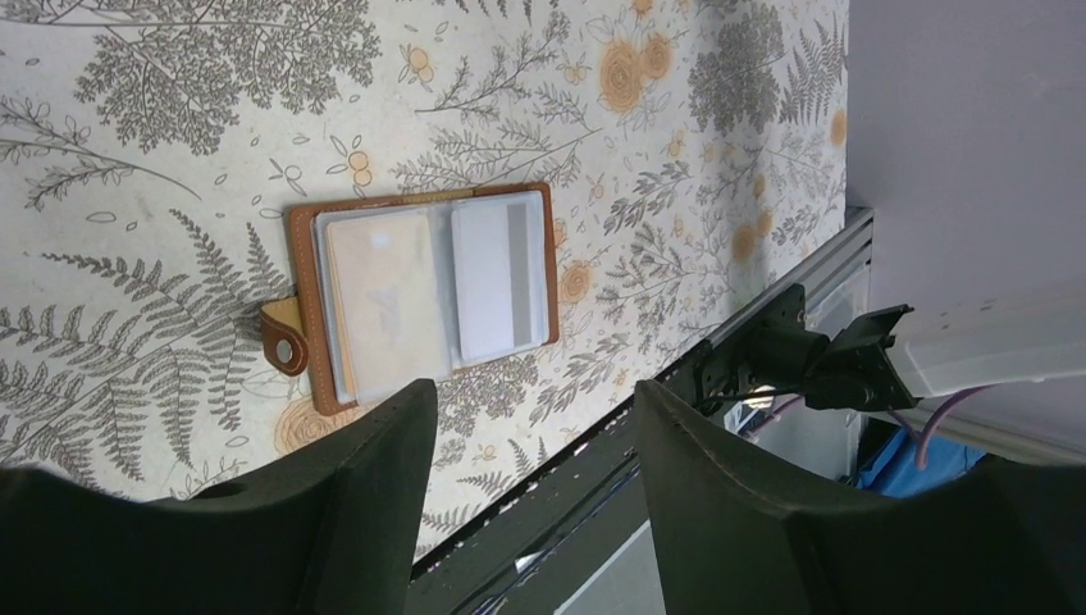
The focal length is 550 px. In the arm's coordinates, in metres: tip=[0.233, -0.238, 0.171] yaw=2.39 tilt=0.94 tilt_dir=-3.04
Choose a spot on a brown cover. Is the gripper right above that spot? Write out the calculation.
Brown cover: at (292, 317)
Spot straight below the gripper: (326, 301)
Gap right in the picture ≈ -0.014 m
Gap up in the picture ≈ -0.007 m
Picture right, in the arm's axes = (cos(yaw), sin(yaw)) = (cos(2.39), sin(2.39)) = (-0.731, 0.683)
Picture up, in the arm's axes = (-sin(yaw), cos(yaw)) = (-0.683, -0.731)
Move = gap right × picture right + gap up × picture up = -0.014 × (-0.731, 0.683) + (-0.007) × (-0.683, -0.731) = (0.015, -0.004) m
Goal = tip + move = (0.233, -0.238) + (0.015, -0.004) = (0.248, -0.242) m
Length of the move = √(0.015² + (-0.004)²) = 0.016 m
Lined up (within 0.02 m)? 0.016 < 0.02, so yes
